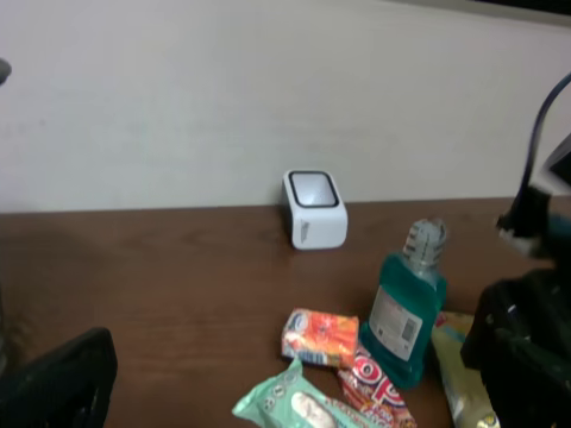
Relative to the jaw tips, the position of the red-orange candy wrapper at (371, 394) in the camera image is lower.
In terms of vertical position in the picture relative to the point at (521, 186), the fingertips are further down.
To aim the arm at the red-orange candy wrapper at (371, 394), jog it 2.8 in to the right and 9.6 in down.
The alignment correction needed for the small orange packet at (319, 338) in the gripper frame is 0.9 in to the right and 8.1 in down.
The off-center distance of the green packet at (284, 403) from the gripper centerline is 0.4 in to the left.
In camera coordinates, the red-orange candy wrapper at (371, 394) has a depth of 14.5 in.
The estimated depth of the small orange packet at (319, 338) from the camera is 15.0 in.
